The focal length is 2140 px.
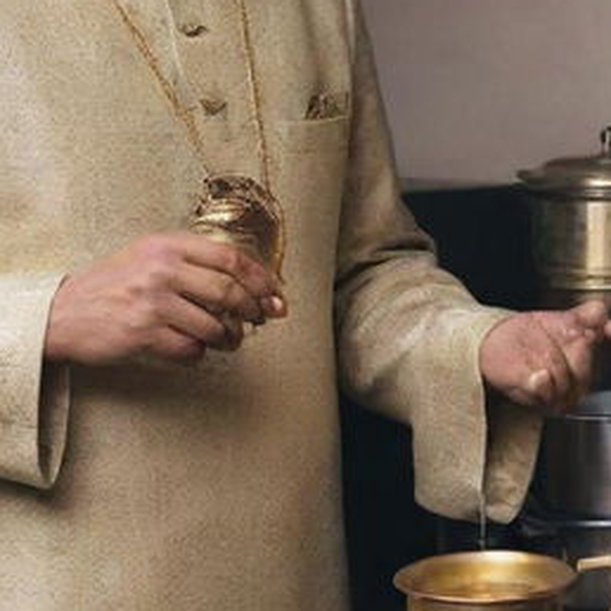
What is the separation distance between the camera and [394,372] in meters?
1.82

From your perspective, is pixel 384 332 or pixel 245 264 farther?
pixel 384 332

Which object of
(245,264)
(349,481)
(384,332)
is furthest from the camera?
(349,481)

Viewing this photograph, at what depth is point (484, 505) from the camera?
1.78 m

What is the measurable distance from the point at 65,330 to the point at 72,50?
244 mm

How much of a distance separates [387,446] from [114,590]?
0.67 metres

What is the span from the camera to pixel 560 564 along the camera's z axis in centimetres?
164

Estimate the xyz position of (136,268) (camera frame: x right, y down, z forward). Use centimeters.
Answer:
(-12, -3, 152)

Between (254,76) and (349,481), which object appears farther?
(349,481)

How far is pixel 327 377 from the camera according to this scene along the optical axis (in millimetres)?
1782

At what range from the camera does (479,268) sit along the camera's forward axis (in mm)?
2372

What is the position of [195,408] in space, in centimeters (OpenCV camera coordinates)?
(-8, 8, 168)

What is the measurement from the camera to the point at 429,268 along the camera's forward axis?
188cm

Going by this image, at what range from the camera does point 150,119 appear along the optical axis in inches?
66.3

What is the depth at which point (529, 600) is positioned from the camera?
1.55 m

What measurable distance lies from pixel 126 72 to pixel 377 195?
0.30m

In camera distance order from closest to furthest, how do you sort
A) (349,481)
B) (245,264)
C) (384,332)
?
1. (245,264)
2. (384,332)
3. (349,481)

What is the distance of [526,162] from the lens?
9.20 ft

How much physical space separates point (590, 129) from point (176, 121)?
109 centimetres

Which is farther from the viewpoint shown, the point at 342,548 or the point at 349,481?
the point at 349,481

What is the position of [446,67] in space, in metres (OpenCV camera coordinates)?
(0.19, -0.33, 2.93)

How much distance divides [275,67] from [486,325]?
0.90 feet

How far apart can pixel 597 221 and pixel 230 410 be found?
1.67 ft
